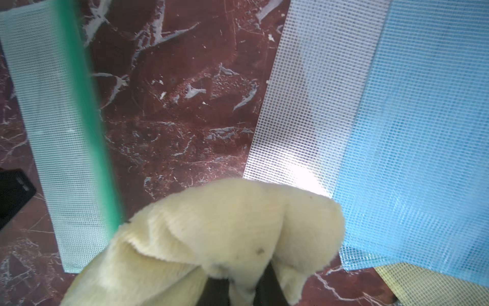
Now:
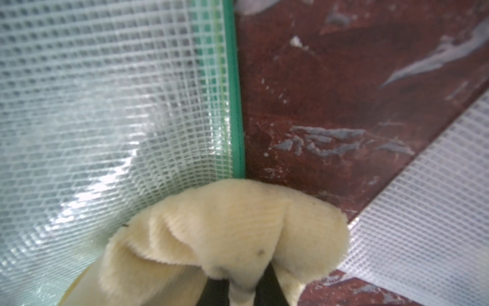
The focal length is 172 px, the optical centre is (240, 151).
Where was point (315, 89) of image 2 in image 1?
[214, 115]
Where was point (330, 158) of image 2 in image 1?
[226, 139]
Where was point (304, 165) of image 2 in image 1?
[218, 144]
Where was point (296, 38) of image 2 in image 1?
[204, 102]
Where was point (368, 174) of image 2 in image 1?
[242, 143]
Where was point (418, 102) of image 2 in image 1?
[245, 114]
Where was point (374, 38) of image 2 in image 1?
[225, 99]
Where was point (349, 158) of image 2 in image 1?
[233, 138]
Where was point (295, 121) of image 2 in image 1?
[210, 127]
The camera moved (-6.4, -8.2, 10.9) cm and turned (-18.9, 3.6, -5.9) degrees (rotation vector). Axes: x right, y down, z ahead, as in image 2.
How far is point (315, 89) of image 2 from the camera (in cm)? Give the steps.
Same point in image 1: (214, 115)
Lens distortion: small
With the camera's turn undone = (214, 115) rotated by (18.9, -3.6, 5.9) degrees = (206, 44)
Parallax in x = 206 - 315 = -109 px
Pixels from centre = 206 - 240 = -34 px
Depth = (focal length * move right - pixels from centre * move ahead) / parallax = (172 * (-6.4) - (-34) * 10.9) / (-109) = (-1100.8 - (-370.6)) / (-109) = -730.2 / (-109) = 6.7 cm
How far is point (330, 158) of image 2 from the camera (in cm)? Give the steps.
Same point in image 1: (226, 139)
Lens distortion: small
With the camera's turn undone = (226, 139) rotated by (18.9, -3.6, 5.9) degrees = (218, 76)
Parallax in x = 218 - 330 = -112 px
Pixels from centre = 218 - 240 = -22 px
Depth = (focal length * move right - pixels from centre * move ahead) / parallax = (172 * (-6.4) - (-22) * 10.9) / (-112) = (-1100.8 - (-239.8)) / (-112) = -861 / (-112) = 7.7 cm
